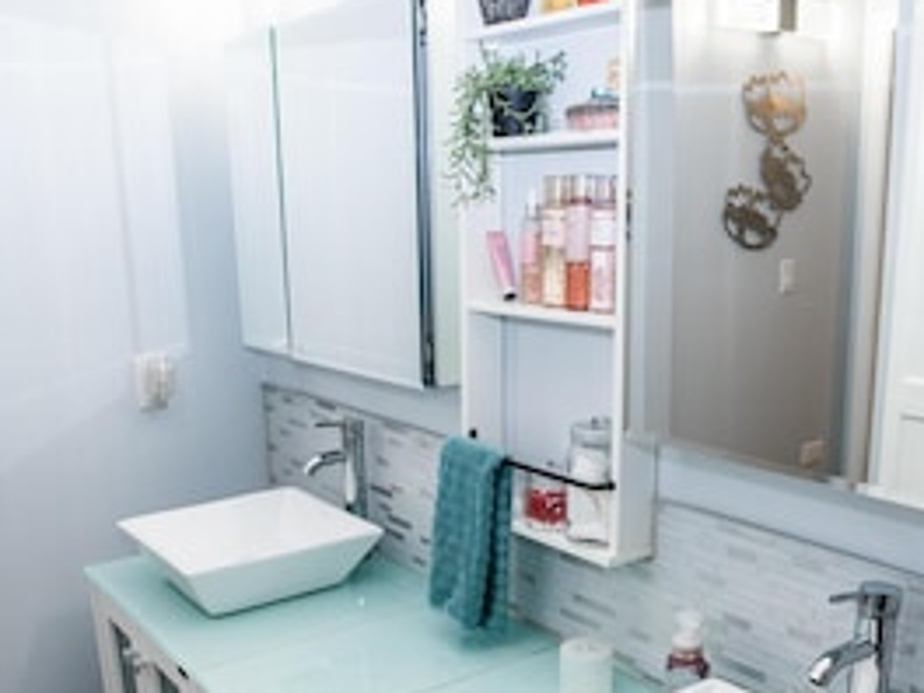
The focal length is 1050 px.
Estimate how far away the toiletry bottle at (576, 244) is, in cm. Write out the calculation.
Opposite edges: (579, 177), (577, 310)
True span ≈ 20.6 cm
Span in the image = √((579 - 577)² + (310 - 177)²) = 133 px
Depth = focal length × true span / span in the image = 1050 × 20.6 / 133 = 162.6 cm
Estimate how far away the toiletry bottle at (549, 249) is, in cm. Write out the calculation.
Opposite edges: (551, 173), (549, 306)
True span ≈ 21.1 cm
Span in the image = √((551 - 549)² + (306 - 173)²) = 133 px
Depth = focal length × true span / span in the image = 1050 × 21.1 / 133 = 166.6 cm
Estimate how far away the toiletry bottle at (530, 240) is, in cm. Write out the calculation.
Opposite edges: (533, 189), (532, 304)
True span ≈ 18.9 cm
Span in the image = √((533 - 532)² + (304 - 189)²) = 115 px
Depth = focal length × true span / span in the image = 1050 × 18.9 / 115 = 172.6 cm
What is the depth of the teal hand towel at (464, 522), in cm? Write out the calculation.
Opposite edges: (476, 439), (464, 629)
True span ≈ 34.3 cm
Span in the image = √((476 - 464)² + (629 - 439)²) = 190 px
Depth = focal length × true span / span in the image = 1050 × 34.3 / 190 = 189.6 cm
